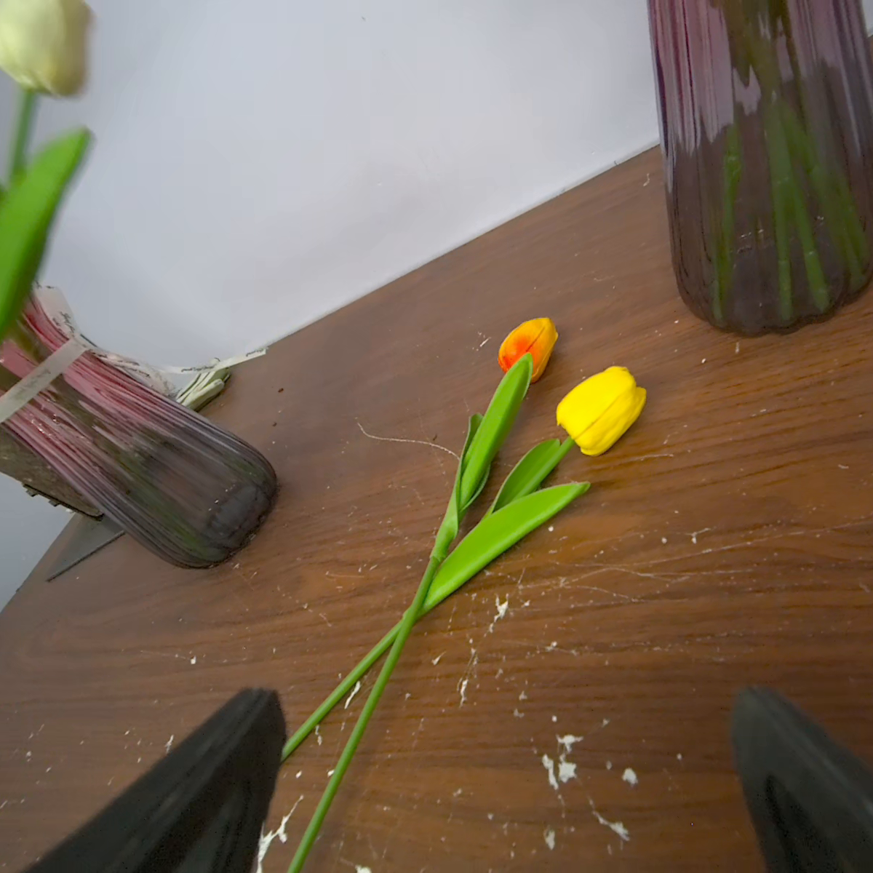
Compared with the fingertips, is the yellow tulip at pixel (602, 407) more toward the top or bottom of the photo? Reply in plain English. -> The yellow tulip at pixel (602, 407) is closer to the top edge than the fingertips.
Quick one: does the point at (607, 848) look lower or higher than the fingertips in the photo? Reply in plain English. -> The point at (607, 848) is lower in the photo.
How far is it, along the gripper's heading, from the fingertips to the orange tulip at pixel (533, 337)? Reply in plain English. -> Roughly 25.8 cm.
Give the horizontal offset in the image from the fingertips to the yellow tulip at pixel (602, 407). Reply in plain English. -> Probably 5.8 cm to the right.
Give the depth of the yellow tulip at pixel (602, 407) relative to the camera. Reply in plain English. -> About 24.7 cm.
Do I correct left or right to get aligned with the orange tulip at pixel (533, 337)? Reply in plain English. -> Right.
